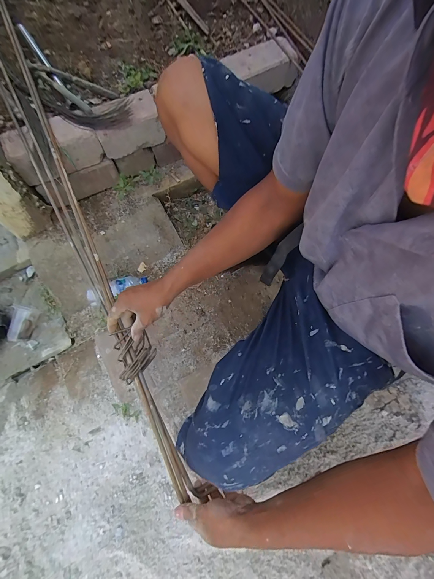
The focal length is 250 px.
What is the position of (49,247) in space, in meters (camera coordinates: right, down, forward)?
(-0.462, -0.116, 0.694)

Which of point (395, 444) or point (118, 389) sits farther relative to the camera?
point (118, 389)

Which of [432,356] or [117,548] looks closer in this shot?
[432,356]

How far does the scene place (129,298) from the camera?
0.43 m

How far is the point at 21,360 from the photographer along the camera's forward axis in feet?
2.23

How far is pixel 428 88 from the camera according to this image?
0.452 feet

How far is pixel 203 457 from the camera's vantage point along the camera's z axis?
299 millimetres

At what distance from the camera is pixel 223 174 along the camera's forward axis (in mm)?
418

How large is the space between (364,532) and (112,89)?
3.268 ft

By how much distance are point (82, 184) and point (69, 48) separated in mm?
392

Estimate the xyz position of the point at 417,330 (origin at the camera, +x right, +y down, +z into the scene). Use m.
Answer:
(0.191, 0.039, 0.240)

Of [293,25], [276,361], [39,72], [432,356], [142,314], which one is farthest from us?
[293,25]

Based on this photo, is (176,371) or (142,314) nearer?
(142,314)

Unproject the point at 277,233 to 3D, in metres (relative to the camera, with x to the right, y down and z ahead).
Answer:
(0.099, -0.092, 0.411)

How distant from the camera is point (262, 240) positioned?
41.6 centimetres

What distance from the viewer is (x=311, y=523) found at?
30.8 cm

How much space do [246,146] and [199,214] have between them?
41.5cm

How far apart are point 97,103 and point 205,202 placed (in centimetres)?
37.6

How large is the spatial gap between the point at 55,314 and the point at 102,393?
0.891 feet

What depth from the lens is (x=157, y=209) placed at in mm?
731

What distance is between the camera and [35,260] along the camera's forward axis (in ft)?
2.24

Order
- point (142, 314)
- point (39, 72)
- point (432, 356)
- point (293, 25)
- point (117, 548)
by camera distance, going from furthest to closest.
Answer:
point (293, 25) → point (39, 72) → point (117, 548) → point (142, 314) → point (432, 356)

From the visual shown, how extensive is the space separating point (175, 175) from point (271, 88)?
373 millimetres
